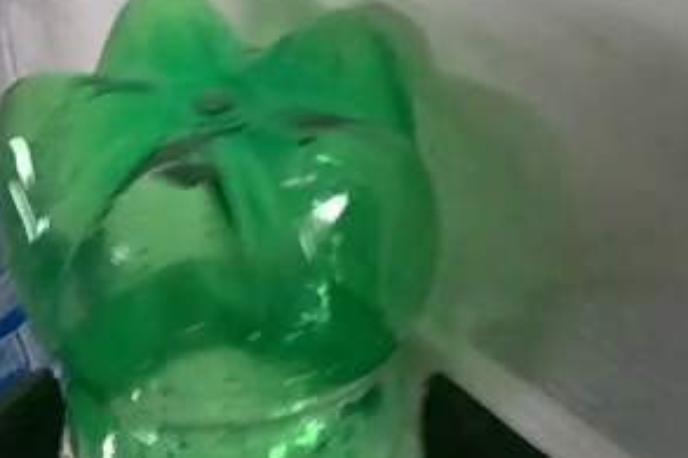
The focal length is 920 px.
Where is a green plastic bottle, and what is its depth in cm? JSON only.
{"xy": [219, 207], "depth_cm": 11.2}
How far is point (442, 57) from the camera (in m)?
0.126
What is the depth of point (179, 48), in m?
0.126
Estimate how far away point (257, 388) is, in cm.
12.0
